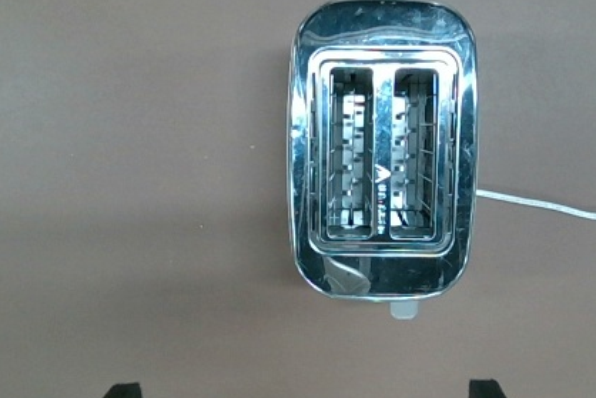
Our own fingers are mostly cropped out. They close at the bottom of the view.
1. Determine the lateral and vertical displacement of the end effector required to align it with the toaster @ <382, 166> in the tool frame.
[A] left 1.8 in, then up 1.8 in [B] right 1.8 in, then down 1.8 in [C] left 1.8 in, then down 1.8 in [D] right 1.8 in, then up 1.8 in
[D]
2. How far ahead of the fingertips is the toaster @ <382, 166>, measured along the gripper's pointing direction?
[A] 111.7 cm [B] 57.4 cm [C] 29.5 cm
[C]
